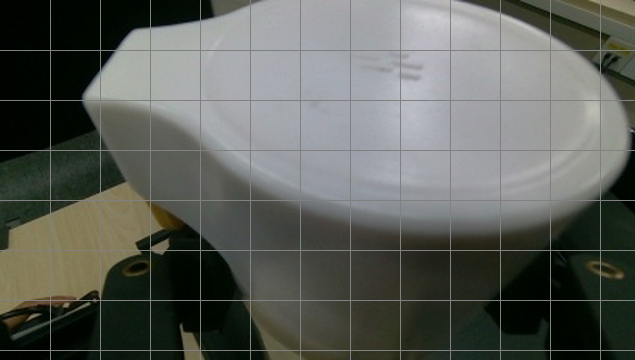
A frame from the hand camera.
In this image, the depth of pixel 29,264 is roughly 460 mm.
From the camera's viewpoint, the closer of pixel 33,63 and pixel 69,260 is pixel 69,260.
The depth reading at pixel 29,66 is 1095 mm.
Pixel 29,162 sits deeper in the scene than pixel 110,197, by 902 mm.
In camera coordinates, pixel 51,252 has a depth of 476 mm.
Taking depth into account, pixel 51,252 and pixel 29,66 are 981 mm apart.
